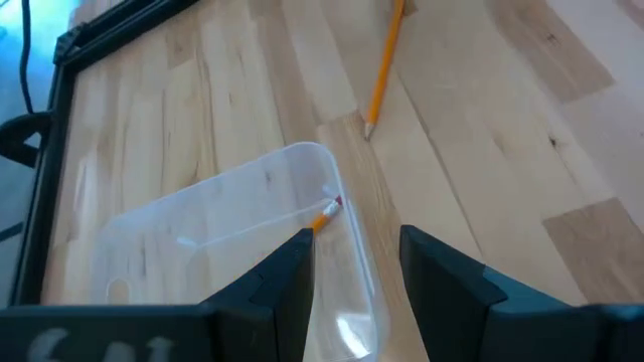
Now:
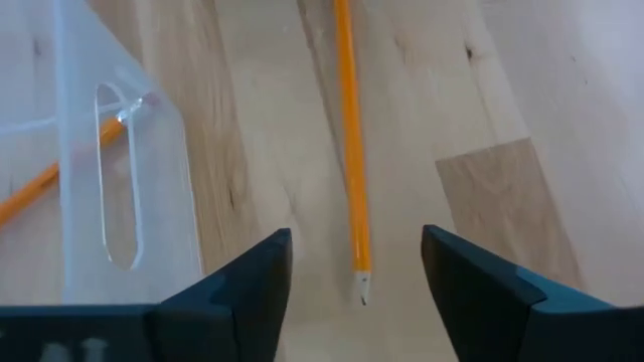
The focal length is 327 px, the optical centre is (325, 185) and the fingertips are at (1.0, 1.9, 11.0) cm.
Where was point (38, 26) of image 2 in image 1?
[269, 162]
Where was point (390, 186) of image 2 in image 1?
[509, 242]
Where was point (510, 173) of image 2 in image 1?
[606, 225]
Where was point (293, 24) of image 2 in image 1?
[422, 142]
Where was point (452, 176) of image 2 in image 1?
[557, 231]
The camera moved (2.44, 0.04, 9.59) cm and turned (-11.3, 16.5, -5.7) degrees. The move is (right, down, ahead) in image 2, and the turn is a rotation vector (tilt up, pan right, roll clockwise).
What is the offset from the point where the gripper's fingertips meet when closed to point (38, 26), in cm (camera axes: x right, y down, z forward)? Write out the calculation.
In image 1: (269, 162)
Lens distortion: small
With the camera's turn undone = (269, 162) rotated by (11.3, -16.5, 5.7) degrees = (166, 78)
Shift in x = 166 - 38 = 128 px
Pixels from centre = 166 - 325 = -159 px
Depth = (focal length * move right - pixels from centre * move ahead) / shift = (327 * 2.44 - (-159) * 9.59) / 128 = (797.88 - (-1524.81)) / 128 = 2322.69 / 128 = 18.1 cm
Right of the camera: about -16.0 cm
Down from the camera: about -8.9 cm
Offset = (right, down, depth) - fingertips = (-16.0, -8.9, 18.1) - (1.0, 1.9, 11.0) = (-17.0, -10.8, 7.1) cm
Between the fingers? no
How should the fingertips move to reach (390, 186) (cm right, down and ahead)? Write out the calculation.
In image 1: (509, 242)
Lens distortion: small
With the camera's turn undone = (509, 242) rotated by (11.3, -16.5, 5.7) degrees = (395, 186)
Shift in x = 395 - 390 = 5 px, too small to triangulate
Depth: about 15.1 cm
Right of the camera = (x - centre x) * depth / focal length = (390 - 325) * 15.1 / 327 = 3.0 cm
Down from the camera = (y - centre y) * depth / focal length = (186 - 185) * 15.1 / 327 = 0.0 cm
Offset = (right, down, depth) - fingertips = (3.0, 0.0, 15.1) - (1.0, 1.9, 11.0) = (2.0, -1.9, 4.1) cm
Between the fingers? no
